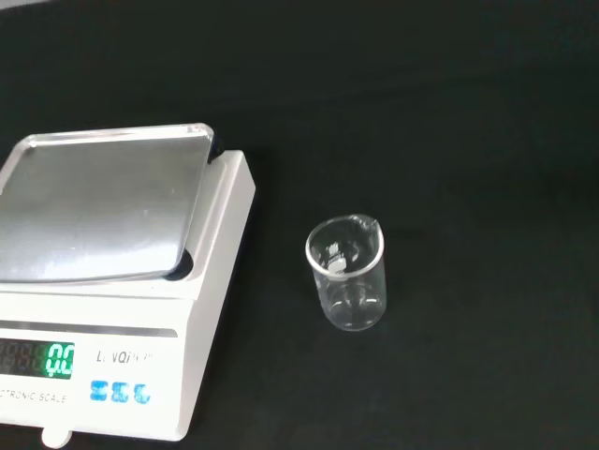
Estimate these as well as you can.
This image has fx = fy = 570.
Where along the depth axis is the scale at pixel column 113, row 281, counting from the camera (m)? Looks like 0.410 meters.
Depth to pixel column 413, row 415, please. Report lengths in m. 0.381 meters, roughly.
Let me know the depth of pixel column 23, row 135. Report lengths in m. Roughly 0.653 meters from the viewpoint.
So how far is the scale at pixel column 113, row 281 from pixel column 23, row 135 (m)? 0.334 meters or so.
Could you work out the distance between pixel column 415, row 49 and pixel column 369, row 379 (m)? 0.395 meters or so.
Along the camera's viewing axis, how much farther is pixel column 415, row 49 than pixel column 541, row 208 (m)? By about 0.167 meters.
Do you think pixel column 102, row 105 or pixel column 266, row 355 is closer to the camera? Pixel column 266, row 355, it seems.
